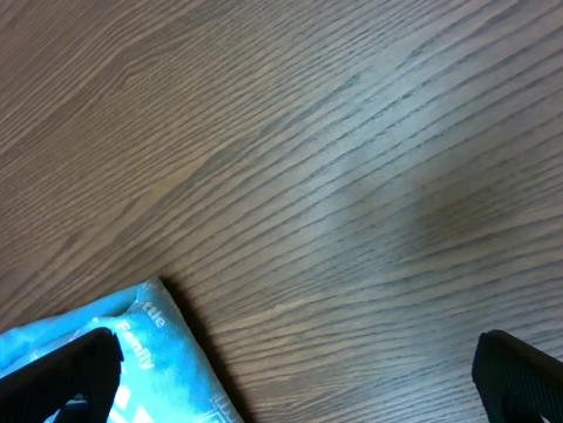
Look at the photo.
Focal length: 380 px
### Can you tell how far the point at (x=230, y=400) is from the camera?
0.309 m, roughly.

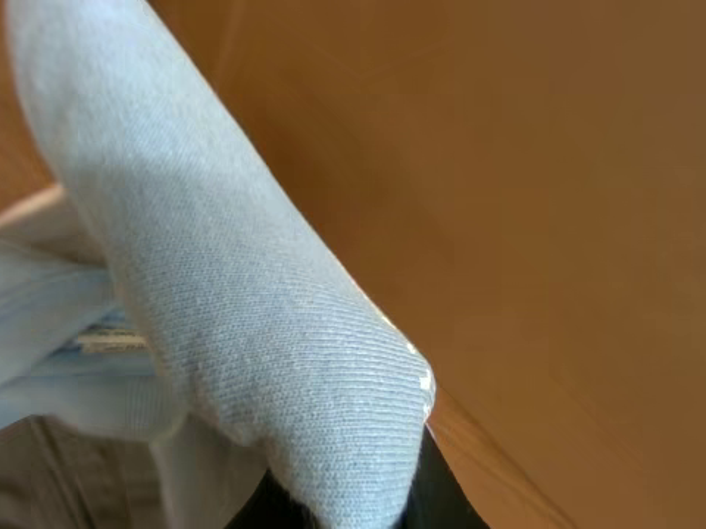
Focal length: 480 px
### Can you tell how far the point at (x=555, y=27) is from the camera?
0.254 m, roughly.

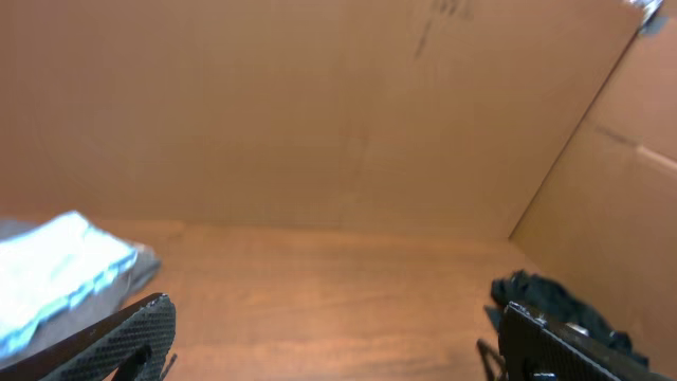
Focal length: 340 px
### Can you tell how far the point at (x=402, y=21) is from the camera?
0.743 m, roughly.

